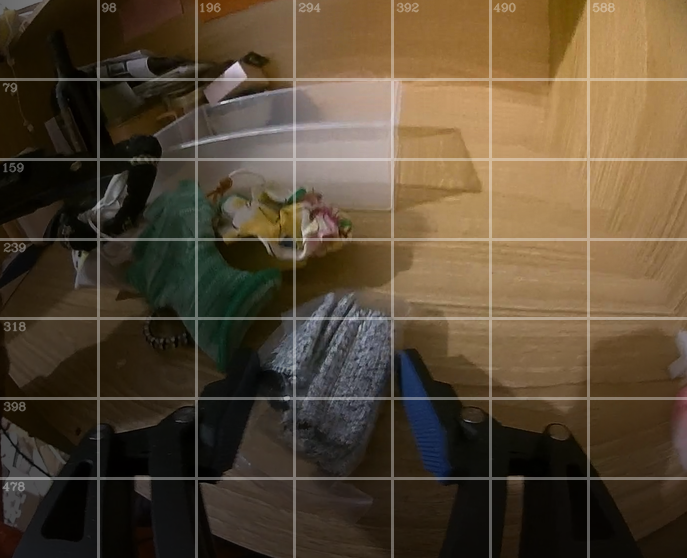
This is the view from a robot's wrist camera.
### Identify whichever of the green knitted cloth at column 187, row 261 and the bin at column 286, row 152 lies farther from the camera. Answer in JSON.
{"result": "bin"}

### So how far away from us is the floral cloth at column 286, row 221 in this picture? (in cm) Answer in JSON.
{"result_cm": 15}

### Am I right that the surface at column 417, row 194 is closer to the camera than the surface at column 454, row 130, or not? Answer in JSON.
{"result": true}

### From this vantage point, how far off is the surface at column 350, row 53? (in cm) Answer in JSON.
{"result_cm": 36}

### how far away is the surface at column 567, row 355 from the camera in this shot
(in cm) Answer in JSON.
{"result_cm": 13}

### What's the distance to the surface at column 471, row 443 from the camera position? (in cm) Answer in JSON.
{"result_cm": 7}

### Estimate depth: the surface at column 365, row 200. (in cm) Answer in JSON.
{"result_cm": 23}

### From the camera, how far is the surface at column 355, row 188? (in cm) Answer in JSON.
{"result_cm": 22}

